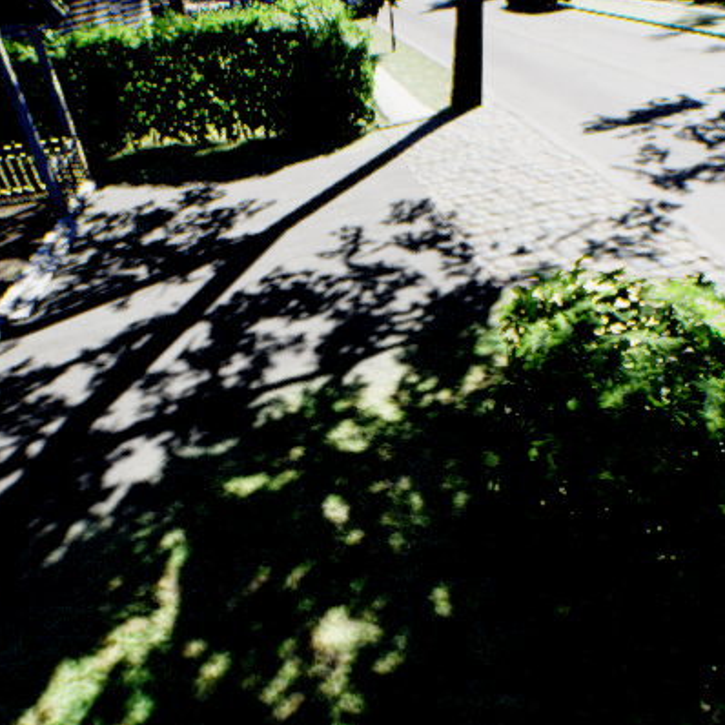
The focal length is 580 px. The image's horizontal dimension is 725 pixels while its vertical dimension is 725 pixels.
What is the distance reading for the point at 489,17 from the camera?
3354cm

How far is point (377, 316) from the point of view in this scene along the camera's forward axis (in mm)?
8533

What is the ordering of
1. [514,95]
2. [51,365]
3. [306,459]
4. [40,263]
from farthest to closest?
[514,95] > [40,263] > [51,365] > [306,459]

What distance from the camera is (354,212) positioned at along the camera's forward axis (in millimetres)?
12062

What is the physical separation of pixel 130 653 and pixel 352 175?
1177 cm

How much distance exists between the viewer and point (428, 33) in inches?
1229

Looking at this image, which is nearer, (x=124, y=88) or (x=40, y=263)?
(x=40, y=263)

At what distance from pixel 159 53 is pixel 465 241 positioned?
417 inches

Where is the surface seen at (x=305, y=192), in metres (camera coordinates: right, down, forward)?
(-1.31, -3.63, 13.37)

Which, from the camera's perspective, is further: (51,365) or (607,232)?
(607,232)

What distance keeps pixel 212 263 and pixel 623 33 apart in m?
22.0

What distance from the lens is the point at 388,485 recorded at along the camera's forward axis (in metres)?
5.69

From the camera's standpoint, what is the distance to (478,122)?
16427mm

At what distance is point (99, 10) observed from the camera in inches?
1041

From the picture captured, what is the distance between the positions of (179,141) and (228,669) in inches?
618

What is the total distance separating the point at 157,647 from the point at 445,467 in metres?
3.16

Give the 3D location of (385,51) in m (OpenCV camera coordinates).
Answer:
(0.82, -13.08, 27.41)

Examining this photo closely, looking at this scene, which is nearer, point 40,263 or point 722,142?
point 40,263

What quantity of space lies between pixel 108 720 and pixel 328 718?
5.37 feet

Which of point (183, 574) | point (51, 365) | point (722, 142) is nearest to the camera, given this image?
point (183, 574)

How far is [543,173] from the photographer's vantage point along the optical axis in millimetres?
12610

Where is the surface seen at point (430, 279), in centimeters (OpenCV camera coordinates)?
(101, -121, 934)

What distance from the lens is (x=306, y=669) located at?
13.5 feet
